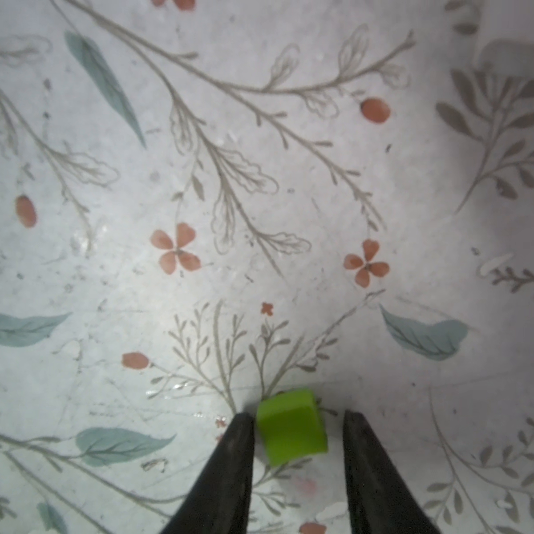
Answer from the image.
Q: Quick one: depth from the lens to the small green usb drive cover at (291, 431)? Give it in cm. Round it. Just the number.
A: 9
